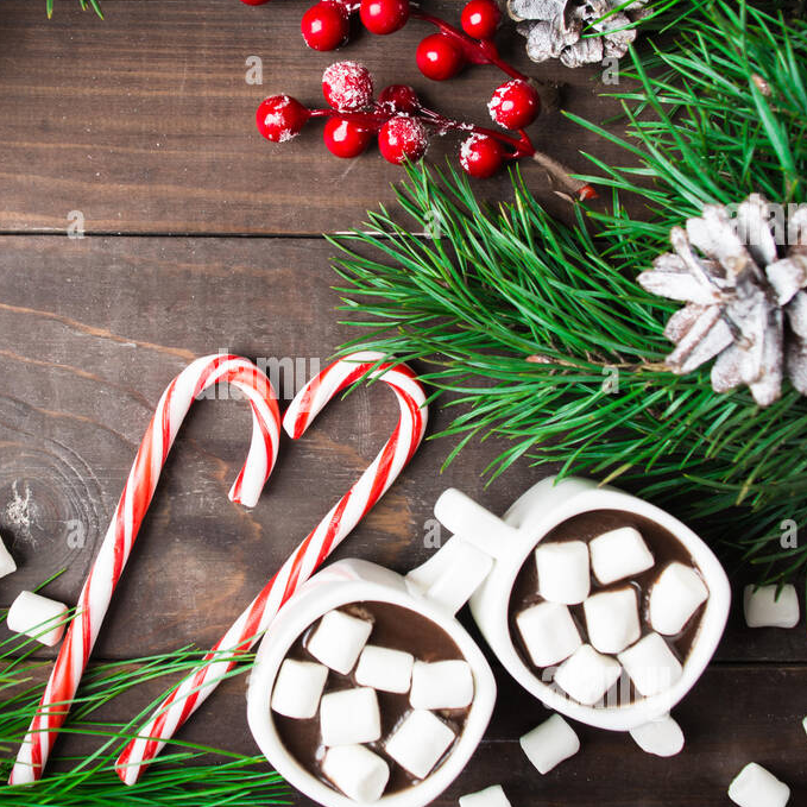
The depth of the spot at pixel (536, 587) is 343 mm.
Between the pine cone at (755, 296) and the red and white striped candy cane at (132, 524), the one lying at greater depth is the red and white striped candy cane.
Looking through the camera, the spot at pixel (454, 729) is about 346 mm away.
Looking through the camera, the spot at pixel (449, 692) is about 340 mm away.
